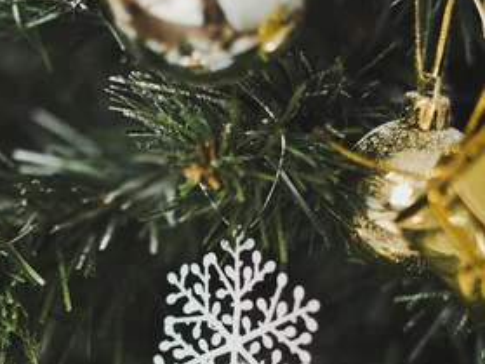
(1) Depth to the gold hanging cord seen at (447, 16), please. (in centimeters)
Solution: 44.2 centimeters or so.
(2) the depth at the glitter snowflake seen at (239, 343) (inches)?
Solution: 18.0 inches or so.
